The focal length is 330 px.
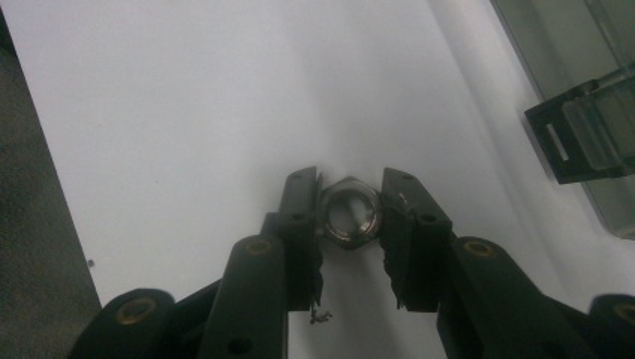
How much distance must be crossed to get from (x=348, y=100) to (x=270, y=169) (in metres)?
0.037

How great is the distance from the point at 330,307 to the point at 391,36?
9.8cm

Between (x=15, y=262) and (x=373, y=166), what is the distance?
0.162m

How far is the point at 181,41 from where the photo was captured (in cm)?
11.9

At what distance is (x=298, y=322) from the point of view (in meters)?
0.109

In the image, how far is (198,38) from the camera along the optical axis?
0.119 meters

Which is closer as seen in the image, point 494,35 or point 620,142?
point 620,142

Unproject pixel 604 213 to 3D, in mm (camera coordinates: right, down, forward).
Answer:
(93, 11, 105)

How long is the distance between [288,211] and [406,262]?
29mm

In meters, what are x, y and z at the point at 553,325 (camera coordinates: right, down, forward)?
(0.036, 0.022, 0.049)

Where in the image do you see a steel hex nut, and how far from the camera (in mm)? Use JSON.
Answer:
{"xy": [348, 225], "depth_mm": 96}

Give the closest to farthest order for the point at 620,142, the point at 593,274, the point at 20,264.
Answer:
the point at 620,142, the point at 593,274, the point at 20,264

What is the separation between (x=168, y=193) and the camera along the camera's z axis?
11.4 centimetres

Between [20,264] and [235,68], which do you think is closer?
[235,68]

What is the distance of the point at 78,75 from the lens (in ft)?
0.390

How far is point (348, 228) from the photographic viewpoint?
0.317 feet

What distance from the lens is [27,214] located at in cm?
14.5

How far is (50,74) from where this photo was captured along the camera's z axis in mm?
119
